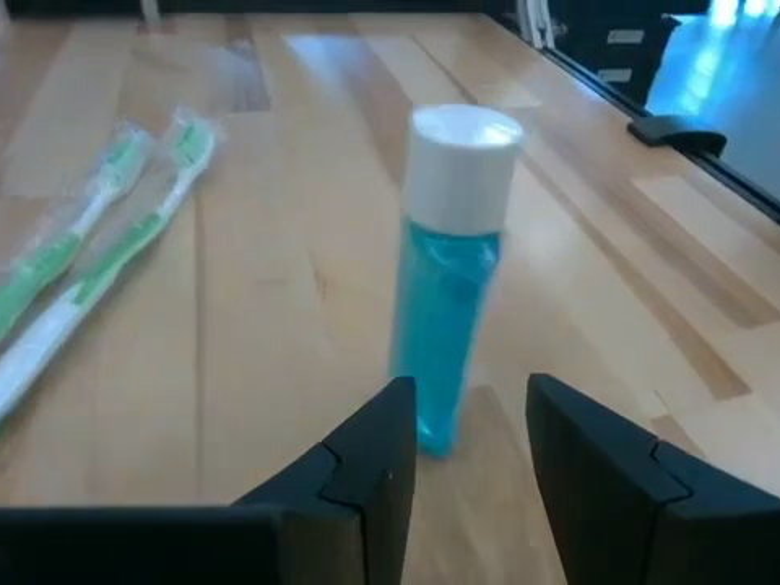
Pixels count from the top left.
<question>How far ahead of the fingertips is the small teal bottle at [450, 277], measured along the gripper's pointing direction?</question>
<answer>1.1cm.</answer>
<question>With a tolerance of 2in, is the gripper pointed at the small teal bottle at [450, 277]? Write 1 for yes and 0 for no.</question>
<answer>1</answer>
